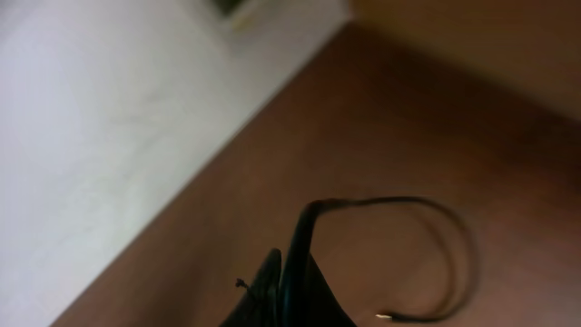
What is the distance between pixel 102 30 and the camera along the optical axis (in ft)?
1.267

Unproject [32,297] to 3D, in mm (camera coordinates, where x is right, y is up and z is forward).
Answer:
(-497, -263, 567)

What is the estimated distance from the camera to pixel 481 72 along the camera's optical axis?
0.446 metres

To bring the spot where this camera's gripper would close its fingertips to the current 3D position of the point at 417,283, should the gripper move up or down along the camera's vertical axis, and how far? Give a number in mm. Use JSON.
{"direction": "down", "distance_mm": 123}

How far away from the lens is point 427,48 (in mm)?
501

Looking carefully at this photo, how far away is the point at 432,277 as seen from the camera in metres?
0.374

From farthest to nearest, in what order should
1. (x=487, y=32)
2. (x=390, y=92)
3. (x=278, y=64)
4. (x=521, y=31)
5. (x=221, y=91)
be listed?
(x=278, y=64) > (x=221, y=91) > (x=390, y=92) > (x=487, y=32) > (x=521, y=31)

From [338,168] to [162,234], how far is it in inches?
14.98

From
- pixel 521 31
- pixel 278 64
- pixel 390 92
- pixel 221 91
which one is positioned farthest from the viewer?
pixel 278 64

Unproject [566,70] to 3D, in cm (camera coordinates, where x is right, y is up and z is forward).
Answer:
(32.3, 10.6, 34.0)

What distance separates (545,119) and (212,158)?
554 millimetres

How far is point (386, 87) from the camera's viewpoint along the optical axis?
0.512 metres

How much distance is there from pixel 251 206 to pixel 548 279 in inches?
16.39

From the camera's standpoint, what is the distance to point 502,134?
0.405 metres

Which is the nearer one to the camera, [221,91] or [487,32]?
[487,32]

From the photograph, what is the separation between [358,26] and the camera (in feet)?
1.951

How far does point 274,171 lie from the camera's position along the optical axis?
0.541 metres

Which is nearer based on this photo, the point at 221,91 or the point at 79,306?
the point at 221,91

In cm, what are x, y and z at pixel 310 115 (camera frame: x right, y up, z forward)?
(4.1, 8.7, 55.7)

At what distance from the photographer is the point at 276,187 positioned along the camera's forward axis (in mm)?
525

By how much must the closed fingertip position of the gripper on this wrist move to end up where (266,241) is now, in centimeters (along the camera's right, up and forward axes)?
(-3.6, -9.7, 39.8)

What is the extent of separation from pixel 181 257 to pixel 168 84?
0.316 metres

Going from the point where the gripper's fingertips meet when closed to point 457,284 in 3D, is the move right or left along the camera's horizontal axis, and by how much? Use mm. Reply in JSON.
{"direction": "right", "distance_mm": 209}

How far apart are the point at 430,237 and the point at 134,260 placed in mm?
555

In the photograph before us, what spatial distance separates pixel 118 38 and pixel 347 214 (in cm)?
41.4

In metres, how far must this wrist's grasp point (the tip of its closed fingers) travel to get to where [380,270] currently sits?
0.352

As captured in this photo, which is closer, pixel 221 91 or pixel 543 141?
pixel 543 141
